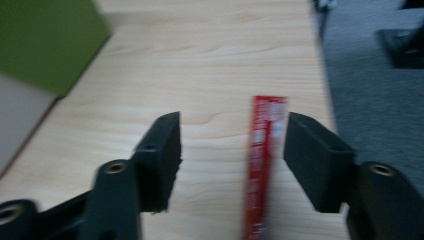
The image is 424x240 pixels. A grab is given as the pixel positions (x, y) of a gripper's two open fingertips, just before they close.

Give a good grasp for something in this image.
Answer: [[235, 150], [294, 155]]

